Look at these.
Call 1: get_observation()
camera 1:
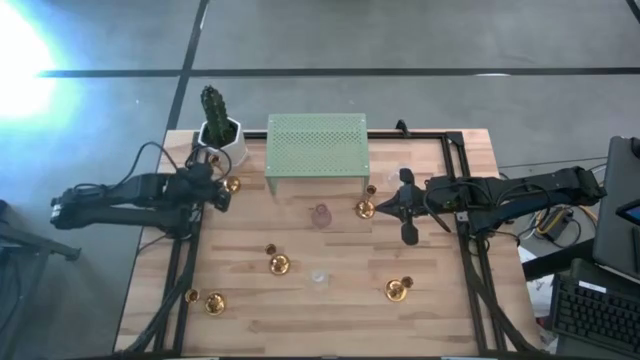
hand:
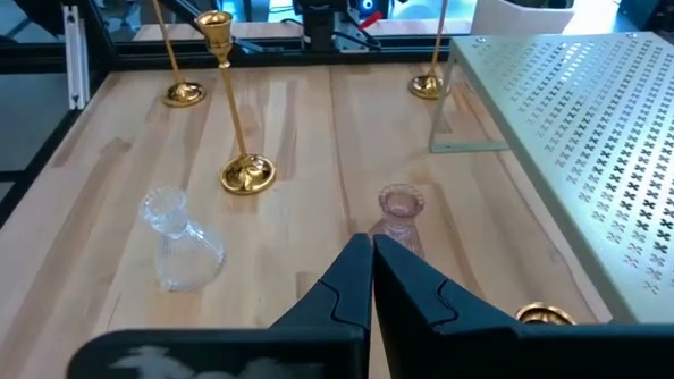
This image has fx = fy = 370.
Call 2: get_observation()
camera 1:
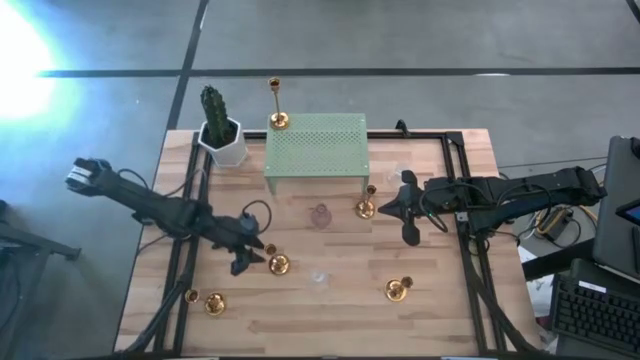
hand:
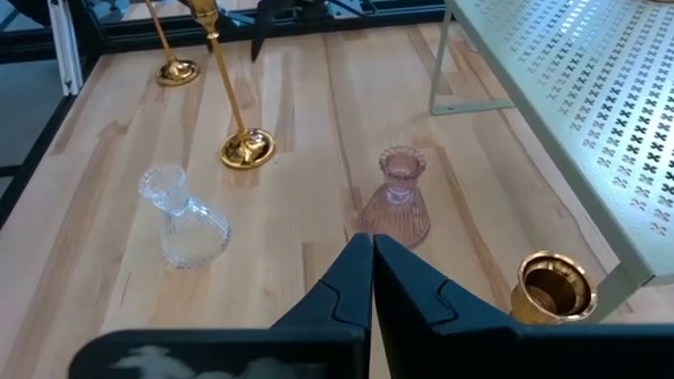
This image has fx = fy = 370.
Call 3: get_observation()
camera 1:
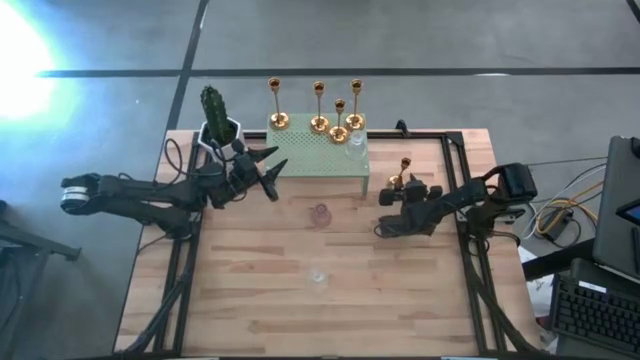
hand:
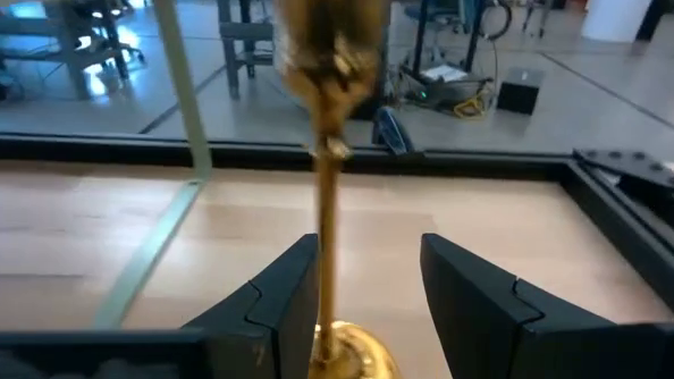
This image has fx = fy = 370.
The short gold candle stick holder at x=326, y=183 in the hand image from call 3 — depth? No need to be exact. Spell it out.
ninety-nine millimetres
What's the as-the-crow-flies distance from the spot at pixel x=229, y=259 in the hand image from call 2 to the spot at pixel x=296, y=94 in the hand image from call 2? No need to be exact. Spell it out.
two hundred sixty-five millimetres
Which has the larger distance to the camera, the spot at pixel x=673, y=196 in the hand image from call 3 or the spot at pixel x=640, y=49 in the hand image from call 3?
the spot at pixel x=640, y=49 in the hand image from call 3
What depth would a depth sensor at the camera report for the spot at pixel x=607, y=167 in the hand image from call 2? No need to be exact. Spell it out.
two hundred eleven millimetres
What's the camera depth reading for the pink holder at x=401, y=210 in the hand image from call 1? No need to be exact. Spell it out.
three hundred eight millimetres
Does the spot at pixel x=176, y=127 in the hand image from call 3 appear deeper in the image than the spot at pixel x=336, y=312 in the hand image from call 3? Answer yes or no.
yes
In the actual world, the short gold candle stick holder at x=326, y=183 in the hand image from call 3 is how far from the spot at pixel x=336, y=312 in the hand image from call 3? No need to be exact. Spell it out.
one hundred fourteen millimetres
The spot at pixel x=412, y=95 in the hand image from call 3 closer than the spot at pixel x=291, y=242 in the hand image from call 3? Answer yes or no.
no
